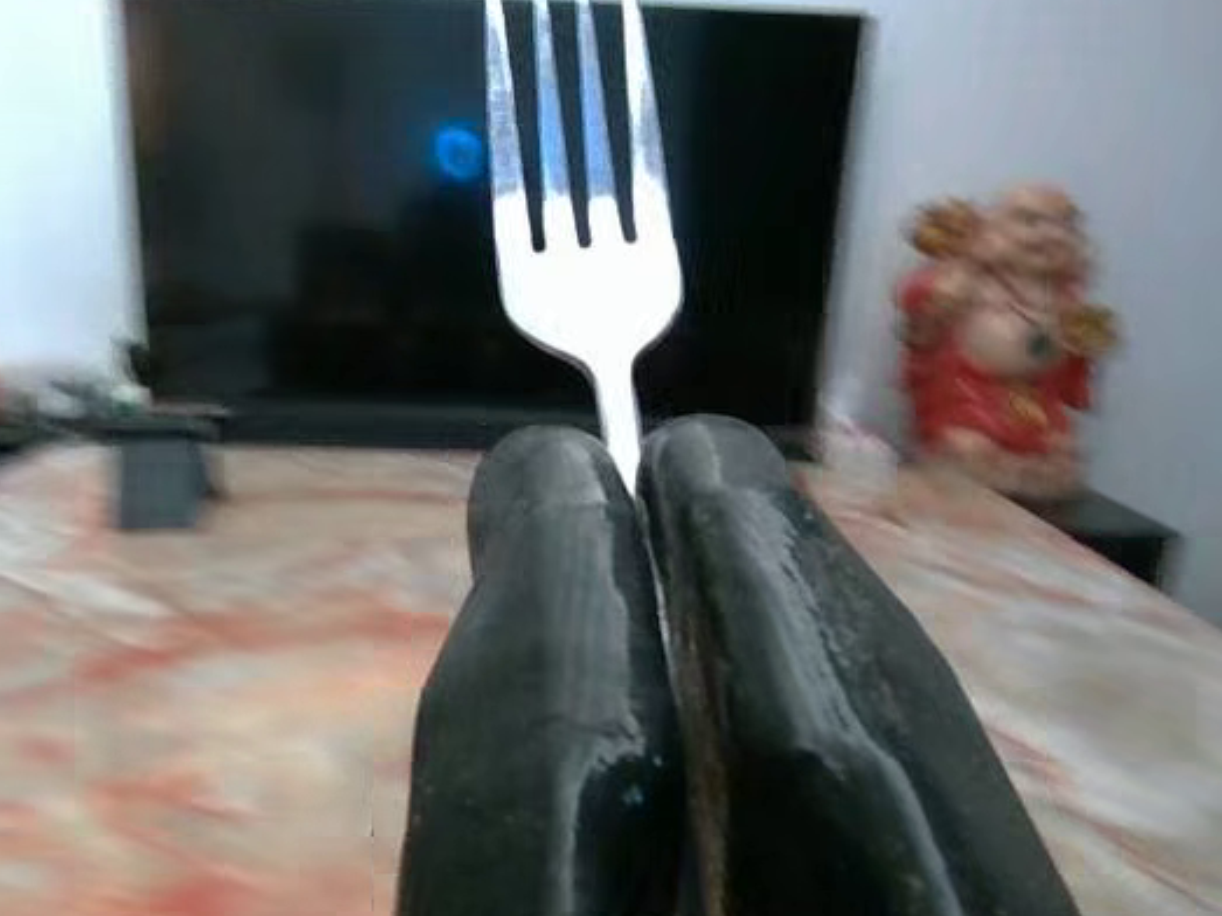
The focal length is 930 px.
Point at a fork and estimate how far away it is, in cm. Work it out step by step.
Position in the image: (594, 302)
Edge pixels: (497, 247), (669, 226)
Size in pixels = sqrt((669 - 497)^2 + (247 - 226)^2) = 173 px
True size ≈ 2.4 cm
Depth = focal length * true size / size in pixels = 930 * 2.4 / 173 = 12.9 cm
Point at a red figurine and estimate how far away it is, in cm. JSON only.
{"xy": [1015, 302], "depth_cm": 142.2}
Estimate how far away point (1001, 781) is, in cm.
7.7
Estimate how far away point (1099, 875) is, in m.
0.354
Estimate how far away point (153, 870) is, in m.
0.343
